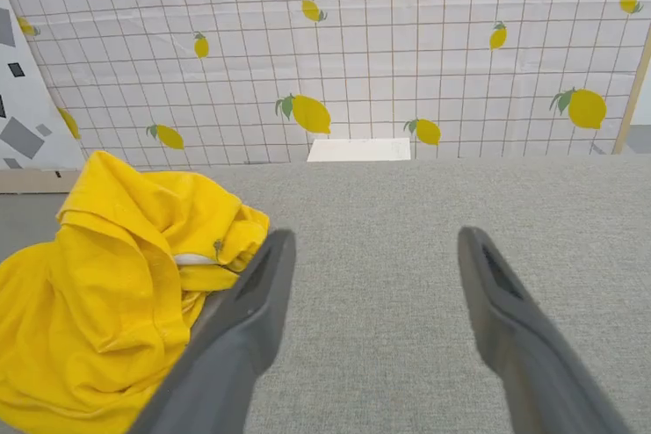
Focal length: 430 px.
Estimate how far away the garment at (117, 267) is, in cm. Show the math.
Real size: about 17.1 cm
Edges: (6, 422), (187, 172)
Size in pixels = sqrt((187 - 6)^2 + (422 - 172)^2) = 309 px
Distance = focal length * real size / size in pixels = 430 * 17.1 / 309 = 23.8 cm
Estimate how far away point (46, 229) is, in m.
1.02
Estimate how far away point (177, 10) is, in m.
0.83
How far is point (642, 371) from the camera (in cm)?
23.1
